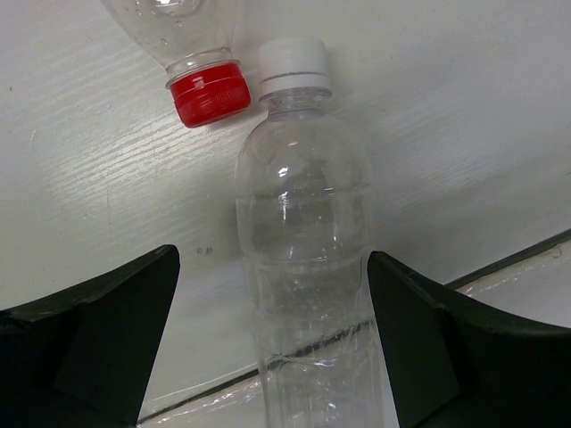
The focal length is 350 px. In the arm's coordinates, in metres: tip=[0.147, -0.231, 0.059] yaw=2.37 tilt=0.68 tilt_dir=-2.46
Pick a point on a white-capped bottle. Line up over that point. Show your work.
White-capped bottle: pixel (304, 180)
Spot straight below the gripper: (267, 231)
Error right in the picture: about 0.019 m
Error up in the picture: about 0.028 m
Picture right, in the arm's axes = (cos(yaw), sin(yaw)) = (cos(2.37), sin(2.37)) = (-0.717, 0.697)
Picture up, in the arm's axes = (-sin(yaw), cos(yaw)) = (-0.697, -0.717)
Move = error right * picture right + error up * picture up = 0.019 * (-0.717, 0.697) + 0.028 * (-0.697, -0.717) = (-0.033, -0.007) m
Goal = tip + move = (0.147, -0.231) + (-0.033, -0.007) = (0.114, -0.238) m
Length of the move = sqrt((-0.033)^2 + (-0.007)^2) = 0.034 m
Lined up before the move (within 0.02 m)? 0.034 >= 0.02, so no
